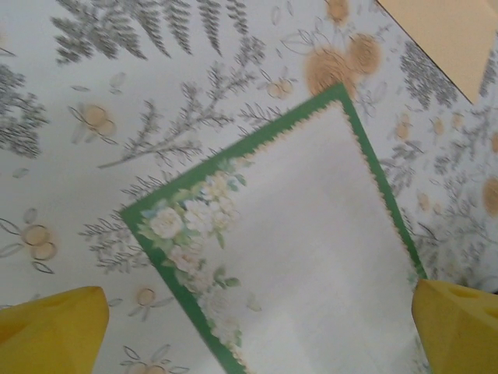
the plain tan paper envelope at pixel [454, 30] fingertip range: 12.5 in
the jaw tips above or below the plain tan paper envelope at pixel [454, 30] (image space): below
